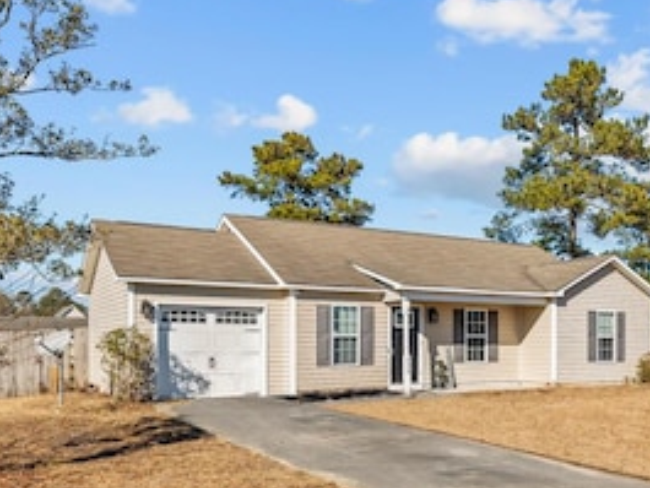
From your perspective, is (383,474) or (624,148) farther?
(624,148)

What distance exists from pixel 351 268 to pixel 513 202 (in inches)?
694

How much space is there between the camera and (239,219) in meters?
20.8

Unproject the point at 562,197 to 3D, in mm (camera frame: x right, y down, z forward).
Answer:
(10460, -2006, 32751)

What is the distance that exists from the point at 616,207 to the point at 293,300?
66.9 feet

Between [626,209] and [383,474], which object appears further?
[626,209]

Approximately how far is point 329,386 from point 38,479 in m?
9.76

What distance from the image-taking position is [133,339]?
52.4ft

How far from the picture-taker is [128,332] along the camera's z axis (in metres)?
16.1

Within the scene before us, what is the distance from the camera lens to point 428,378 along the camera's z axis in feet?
64.3

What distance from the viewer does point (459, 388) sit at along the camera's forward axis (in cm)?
1971

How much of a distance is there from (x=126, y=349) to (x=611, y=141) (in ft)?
82.1

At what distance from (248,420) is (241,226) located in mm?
8057

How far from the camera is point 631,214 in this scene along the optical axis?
32.2 meters

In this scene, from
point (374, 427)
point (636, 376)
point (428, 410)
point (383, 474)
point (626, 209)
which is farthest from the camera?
point (626, 209)

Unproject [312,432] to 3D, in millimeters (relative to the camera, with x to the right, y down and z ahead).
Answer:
(-171, 2975, 11788)

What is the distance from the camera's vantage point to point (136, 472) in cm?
902

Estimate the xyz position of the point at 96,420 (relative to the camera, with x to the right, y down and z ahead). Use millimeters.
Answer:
(-3897, 3115, 13586)

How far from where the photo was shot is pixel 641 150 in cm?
3312

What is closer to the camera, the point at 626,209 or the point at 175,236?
the point at 175,236

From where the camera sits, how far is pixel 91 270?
20214 mm

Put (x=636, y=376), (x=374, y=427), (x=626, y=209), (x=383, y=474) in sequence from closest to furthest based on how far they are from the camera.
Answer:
1. (x=383, y=474)
2. (x=374, y=427)
3. (x=636, y=376)
4. (x=626, y=209)

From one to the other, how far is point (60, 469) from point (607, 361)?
1676 cm
